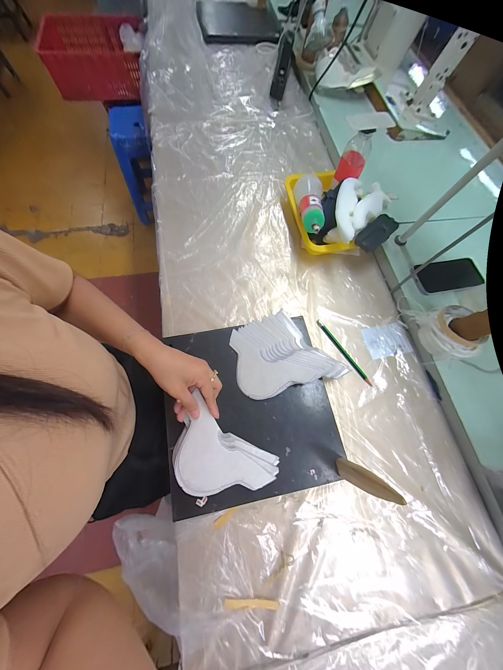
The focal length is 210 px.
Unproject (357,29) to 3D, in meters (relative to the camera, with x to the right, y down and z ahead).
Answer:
(0.379, -1.091, 0.763)

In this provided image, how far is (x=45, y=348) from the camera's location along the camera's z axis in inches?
8.22

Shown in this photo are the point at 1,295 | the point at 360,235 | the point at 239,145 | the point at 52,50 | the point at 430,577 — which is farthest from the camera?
the point at 52,50

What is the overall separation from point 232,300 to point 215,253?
0.425 feet

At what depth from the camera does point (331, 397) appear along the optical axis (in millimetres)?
425

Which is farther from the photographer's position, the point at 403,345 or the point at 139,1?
the point at 139,1

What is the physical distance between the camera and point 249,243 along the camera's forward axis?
52.7 cm

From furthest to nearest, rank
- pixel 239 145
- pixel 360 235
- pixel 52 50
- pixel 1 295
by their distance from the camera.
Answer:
pixel 52 50 > pixel 239 145 > pixel 360 235 > pixel 1 295

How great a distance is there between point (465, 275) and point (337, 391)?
16.01 inches

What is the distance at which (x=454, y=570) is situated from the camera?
13.30 inches

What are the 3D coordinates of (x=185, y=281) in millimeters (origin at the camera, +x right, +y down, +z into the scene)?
(-151, -124, 489)

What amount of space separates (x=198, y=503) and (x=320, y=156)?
0.924 meters

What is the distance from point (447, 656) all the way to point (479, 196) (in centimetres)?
102.6

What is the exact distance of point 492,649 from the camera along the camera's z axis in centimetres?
31.0

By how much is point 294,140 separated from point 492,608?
1.107 metres

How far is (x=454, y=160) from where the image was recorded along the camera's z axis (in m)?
0.719

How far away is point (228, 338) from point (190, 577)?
0.380 m

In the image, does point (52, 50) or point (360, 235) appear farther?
point (52, 50)

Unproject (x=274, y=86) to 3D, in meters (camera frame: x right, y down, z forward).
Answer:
(0.076, -0.818, 0.704)

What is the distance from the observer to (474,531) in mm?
354

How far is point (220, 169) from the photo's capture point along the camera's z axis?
601 millimetres

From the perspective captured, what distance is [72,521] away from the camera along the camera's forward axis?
0.211 m
